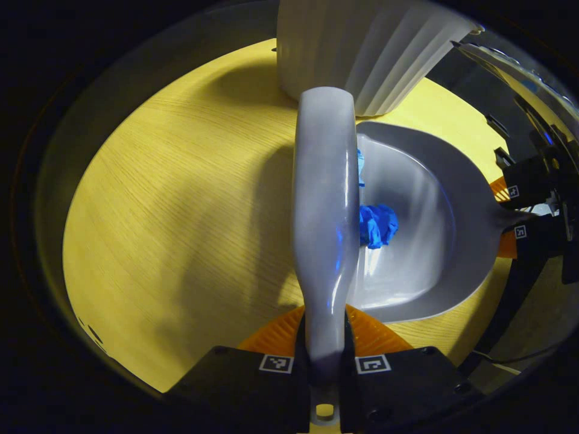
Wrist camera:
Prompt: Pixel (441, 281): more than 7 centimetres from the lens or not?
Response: Yep

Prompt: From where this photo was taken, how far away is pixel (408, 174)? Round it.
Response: 18 centimetres

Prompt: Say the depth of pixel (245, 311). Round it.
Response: 16 centimetres

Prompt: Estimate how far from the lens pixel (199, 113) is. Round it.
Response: 22 centimetres

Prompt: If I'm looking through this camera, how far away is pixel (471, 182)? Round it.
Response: 14 centimetres

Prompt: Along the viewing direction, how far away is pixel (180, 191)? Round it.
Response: 19 centimetres

